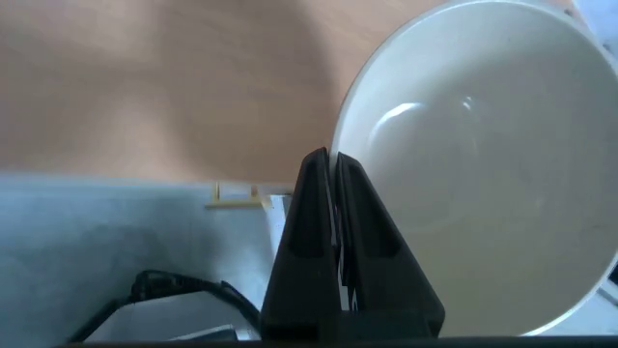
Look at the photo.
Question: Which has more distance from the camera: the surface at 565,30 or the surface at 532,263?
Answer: surface at 532,263

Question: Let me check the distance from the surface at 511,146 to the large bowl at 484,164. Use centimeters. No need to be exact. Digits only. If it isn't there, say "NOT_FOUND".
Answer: 2

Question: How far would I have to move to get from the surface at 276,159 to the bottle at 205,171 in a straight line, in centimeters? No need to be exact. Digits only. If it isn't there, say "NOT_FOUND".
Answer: NOT_FOUND

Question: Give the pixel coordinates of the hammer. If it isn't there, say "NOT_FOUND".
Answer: NOT_FOUND

